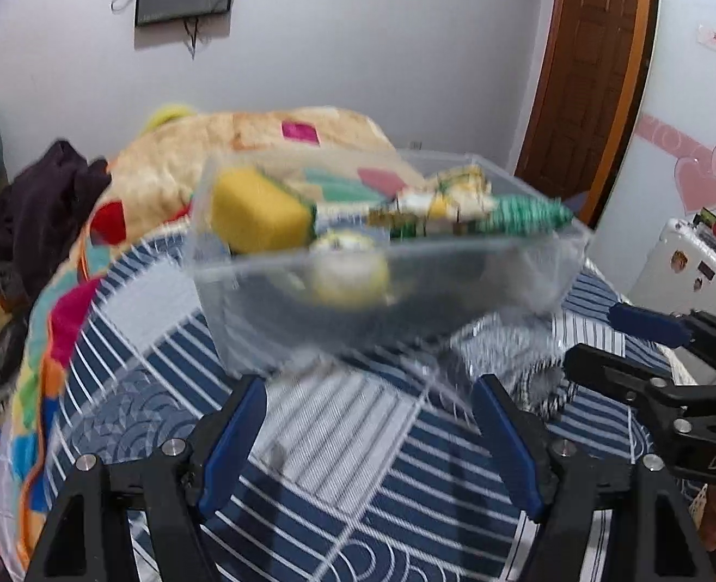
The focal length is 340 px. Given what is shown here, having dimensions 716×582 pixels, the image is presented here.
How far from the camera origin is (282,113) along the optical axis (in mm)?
733

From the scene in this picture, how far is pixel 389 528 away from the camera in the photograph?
116 millimetres

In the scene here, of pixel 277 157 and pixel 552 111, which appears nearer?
pixel 277 157

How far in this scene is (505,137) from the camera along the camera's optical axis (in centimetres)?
197.6

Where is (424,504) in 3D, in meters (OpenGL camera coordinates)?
(0.029, -0.095, -0.125)

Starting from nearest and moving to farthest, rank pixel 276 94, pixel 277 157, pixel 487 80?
pixel 277 157 → pixel 276 94 → pixel 487 80

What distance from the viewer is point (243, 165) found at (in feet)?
0.80

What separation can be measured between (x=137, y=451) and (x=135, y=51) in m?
1.50

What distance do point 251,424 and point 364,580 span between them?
0.08 m

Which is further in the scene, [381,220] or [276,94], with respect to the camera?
[276,94]

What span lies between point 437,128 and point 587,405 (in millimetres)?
1891

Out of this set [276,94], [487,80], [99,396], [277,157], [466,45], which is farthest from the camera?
[487,80]

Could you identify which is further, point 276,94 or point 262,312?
point 276,94

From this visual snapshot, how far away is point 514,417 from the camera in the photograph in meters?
0.08

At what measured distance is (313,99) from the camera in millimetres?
1365

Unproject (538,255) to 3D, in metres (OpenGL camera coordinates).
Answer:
(0.110, 0.022, -0.183)

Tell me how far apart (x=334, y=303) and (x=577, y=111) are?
2.15 metres

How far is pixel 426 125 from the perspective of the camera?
1.70 m

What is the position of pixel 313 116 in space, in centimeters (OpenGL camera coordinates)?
(-11.2, 43.1, -74.7)

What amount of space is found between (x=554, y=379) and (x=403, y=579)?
0.417 ft

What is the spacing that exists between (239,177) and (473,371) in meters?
0.16

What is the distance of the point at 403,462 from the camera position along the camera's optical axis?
5.58 inches

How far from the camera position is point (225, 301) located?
13.4cm
